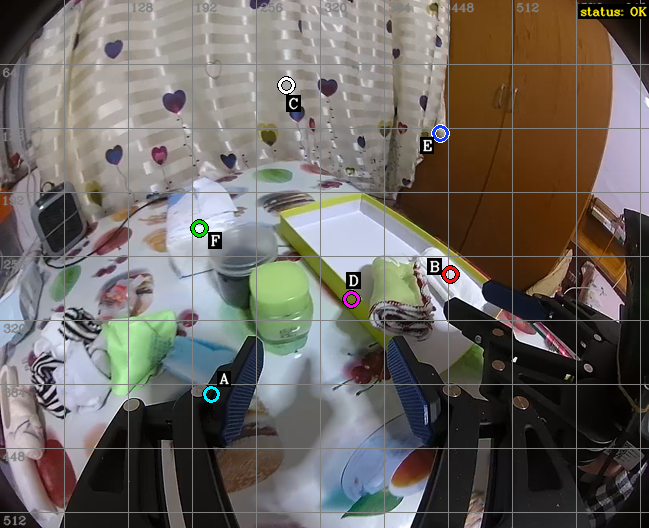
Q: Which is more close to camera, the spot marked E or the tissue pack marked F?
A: the tissue pack marked F
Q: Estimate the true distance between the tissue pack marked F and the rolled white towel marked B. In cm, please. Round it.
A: ~29 centimeters
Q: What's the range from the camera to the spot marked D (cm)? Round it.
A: ~24 centimeters
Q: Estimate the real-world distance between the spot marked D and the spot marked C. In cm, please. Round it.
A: ~61 centimeters
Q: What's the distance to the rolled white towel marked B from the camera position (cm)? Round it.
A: ~27 centimeters
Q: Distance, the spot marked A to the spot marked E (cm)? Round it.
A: ~109 centimeters
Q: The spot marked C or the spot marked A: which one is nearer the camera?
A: the spot marked A
